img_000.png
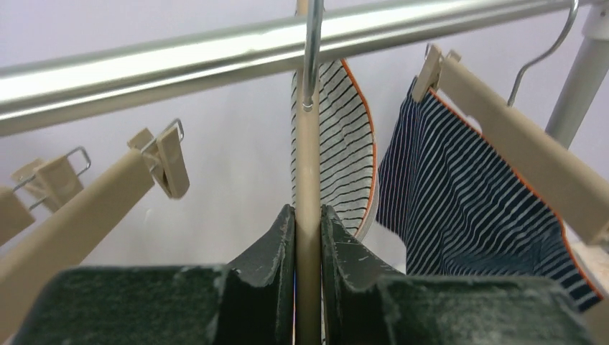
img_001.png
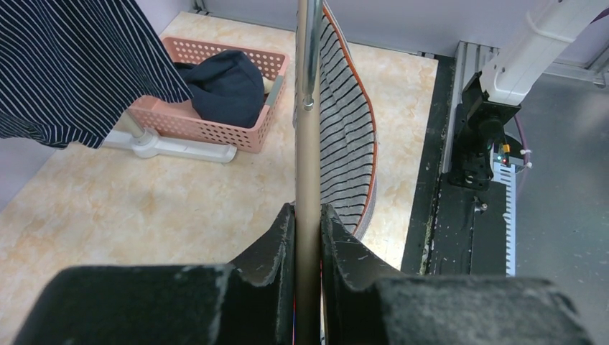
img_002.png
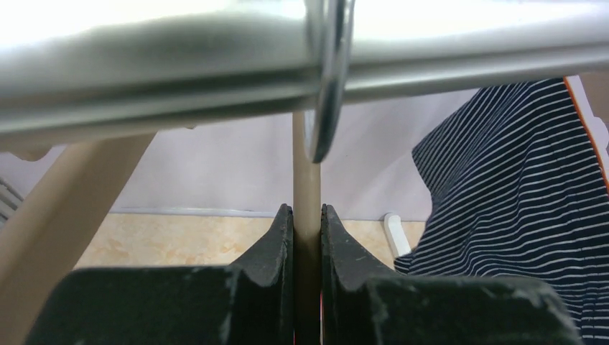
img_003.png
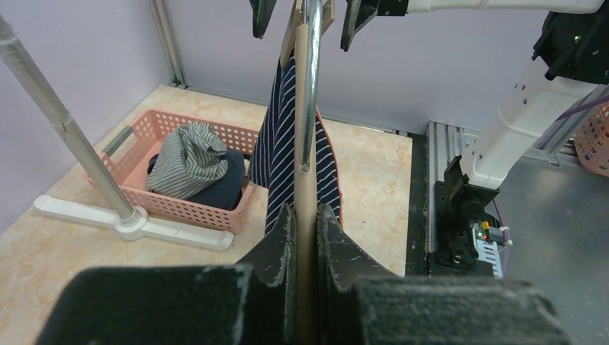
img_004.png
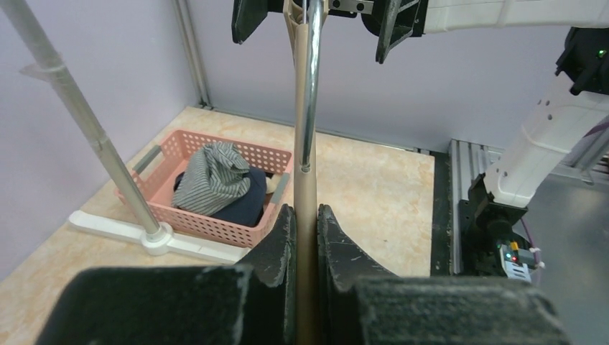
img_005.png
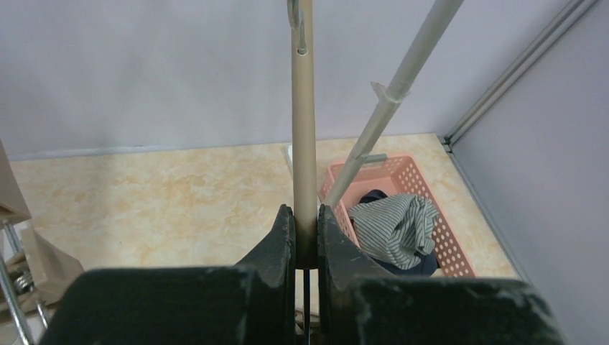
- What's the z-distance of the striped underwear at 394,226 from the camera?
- 530 millimeters.
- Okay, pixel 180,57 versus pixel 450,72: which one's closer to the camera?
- Pixel 180,57.
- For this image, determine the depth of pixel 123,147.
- 616 millimeters.
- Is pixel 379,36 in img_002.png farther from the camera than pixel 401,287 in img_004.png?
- Yes.
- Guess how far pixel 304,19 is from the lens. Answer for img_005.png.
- 132 millimeters.
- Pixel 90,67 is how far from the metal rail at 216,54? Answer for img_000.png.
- 42 millimeters.
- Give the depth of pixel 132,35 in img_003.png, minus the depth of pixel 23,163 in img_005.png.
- 171 millimeters.
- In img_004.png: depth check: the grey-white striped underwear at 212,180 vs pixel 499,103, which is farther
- Pixel 499,103.
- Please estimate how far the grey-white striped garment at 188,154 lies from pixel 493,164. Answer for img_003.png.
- 496 millimeters.
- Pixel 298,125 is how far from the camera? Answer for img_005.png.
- 134 millimeters.
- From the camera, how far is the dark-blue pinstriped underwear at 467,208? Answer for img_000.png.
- 240 millimeters.
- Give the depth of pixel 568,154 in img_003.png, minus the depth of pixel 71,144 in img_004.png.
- 169 millimeters.
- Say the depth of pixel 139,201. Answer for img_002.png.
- 564 millimeters.
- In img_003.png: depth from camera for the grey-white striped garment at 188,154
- 545 millimeters.
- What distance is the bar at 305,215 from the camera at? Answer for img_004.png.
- 129 millimeters.
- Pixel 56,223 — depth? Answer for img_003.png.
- 562 millimeters.
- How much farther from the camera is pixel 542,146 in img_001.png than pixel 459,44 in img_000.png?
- 195 millimeters.
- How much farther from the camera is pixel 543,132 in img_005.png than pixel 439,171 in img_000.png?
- 407 millimeters.
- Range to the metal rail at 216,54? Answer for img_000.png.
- 118 millimeters.
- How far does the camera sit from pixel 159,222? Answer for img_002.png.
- 576 millimeters.
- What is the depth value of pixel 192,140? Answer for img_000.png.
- 427 millimeters.
